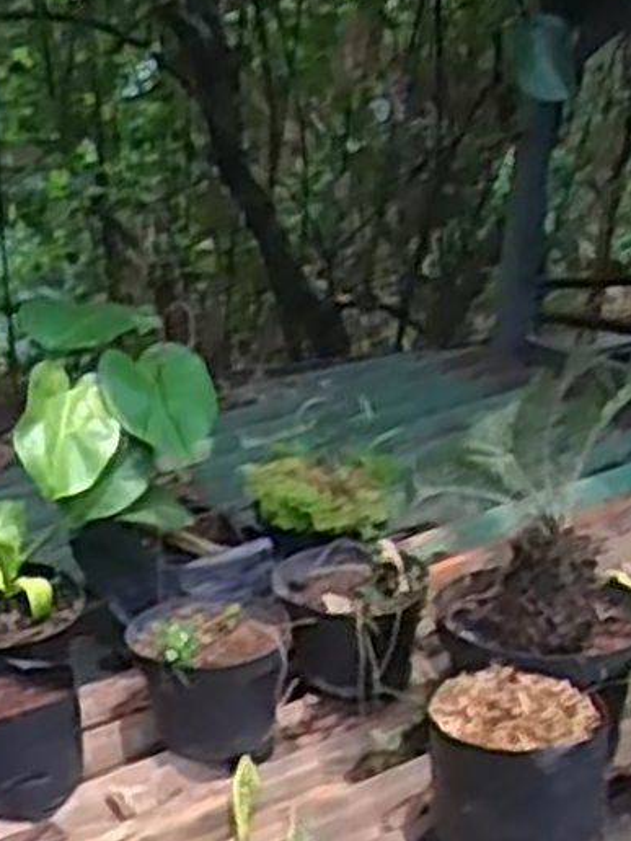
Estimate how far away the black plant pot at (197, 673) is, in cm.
138.6
